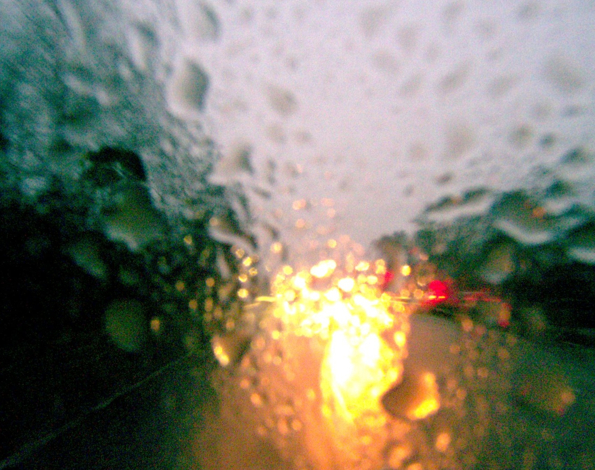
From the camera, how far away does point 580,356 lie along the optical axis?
9.98m

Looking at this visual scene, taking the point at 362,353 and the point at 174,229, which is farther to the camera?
the point at 174,229

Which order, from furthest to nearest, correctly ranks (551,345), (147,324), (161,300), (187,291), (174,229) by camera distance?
(174,229) > (187,291) > (161,300) > (147,324) > (551,345)

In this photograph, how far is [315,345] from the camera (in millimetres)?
11692

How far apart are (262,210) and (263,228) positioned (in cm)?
214

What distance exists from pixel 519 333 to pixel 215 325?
13.0 m

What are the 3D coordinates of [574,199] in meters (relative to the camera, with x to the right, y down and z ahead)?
(28.20, -3.39, 43.00)

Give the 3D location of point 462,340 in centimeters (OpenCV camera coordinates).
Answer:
(529, 345, 1268)

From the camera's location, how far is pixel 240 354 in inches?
398

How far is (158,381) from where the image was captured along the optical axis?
7158 mm

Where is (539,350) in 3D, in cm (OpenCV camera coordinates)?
(672, 325, 1102)

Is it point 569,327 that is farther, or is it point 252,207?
point 252,207

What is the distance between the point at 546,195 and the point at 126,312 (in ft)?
168

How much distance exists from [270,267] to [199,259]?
143 ft

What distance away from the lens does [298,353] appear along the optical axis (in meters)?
9.94

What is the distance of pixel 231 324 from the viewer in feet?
64.4

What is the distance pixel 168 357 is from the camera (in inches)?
387

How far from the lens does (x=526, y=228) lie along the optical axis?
5151 cm

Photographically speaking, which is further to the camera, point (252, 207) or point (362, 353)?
point (252, 207)

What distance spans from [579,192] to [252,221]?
131 ft

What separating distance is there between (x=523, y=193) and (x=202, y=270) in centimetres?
4444

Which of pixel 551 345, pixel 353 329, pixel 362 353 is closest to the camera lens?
pixel 362 353

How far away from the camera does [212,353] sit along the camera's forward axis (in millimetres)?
10646
